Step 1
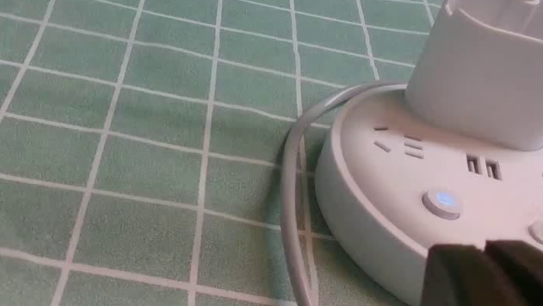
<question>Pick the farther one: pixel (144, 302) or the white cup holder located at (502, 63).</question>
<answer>white cup holder located at (502, 63)</answer>
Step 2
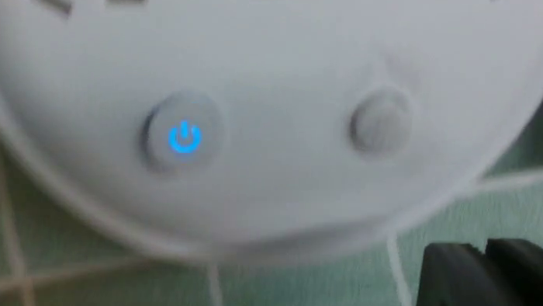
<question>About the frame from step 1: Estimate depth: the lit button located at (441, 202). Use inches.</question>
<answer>11.6</answer>
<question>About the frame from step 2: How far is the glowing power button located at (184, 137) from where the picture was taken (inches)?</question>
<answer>5.6</answer>
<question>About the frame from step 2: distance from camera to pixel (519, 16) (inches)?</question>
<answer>6.0</answer>
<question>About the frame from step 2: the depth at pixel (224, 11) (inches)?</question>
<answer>5.5</answer>
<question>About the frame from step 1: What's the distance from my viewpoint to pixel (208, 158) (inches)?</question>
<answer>13.0</answer>
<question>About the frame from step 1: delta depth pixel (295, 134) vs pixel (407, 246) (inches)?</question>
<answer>2.9</answer>
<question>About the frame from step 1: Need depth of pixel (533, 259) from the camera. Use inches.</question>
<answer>4.4</answer>
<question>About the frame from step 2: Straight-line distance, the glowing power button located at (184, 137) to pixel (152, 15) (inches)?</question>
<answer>1.0</answer>
